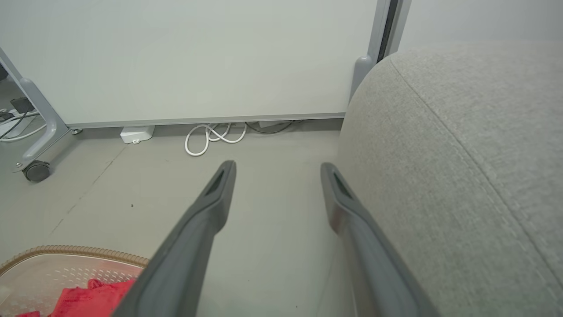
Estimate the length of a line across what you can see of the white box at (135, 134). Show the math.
True size ~ 10.1 cm
Edges: (120, 135), (152, 134)
Size in the image = sqrt((152 - 120)**2 + (135 - 134)**2) = 32 px
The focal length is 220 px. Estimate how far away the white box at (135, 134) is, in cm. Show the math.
Depth = focal length * true size / size in the image = 220 * 10.1 / 32 = 69.4 cm
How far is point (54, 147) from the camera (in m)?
0.73
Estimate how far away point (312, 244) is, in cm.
44.0
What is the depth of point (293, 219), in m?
0.48
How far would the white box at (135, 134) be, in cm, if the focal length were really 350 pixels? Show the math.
Depth = focal length * true size / size in the image = 350 * 10.1 / 32 = 110.5 cm
